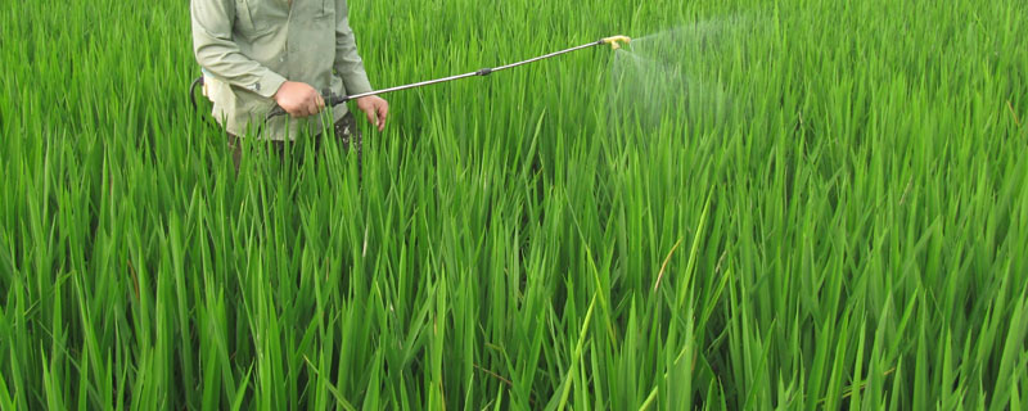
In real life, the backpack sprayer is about 1.2 m long.
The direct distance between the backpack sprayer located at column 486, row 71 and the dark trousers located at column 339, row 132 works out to 0.5 m.
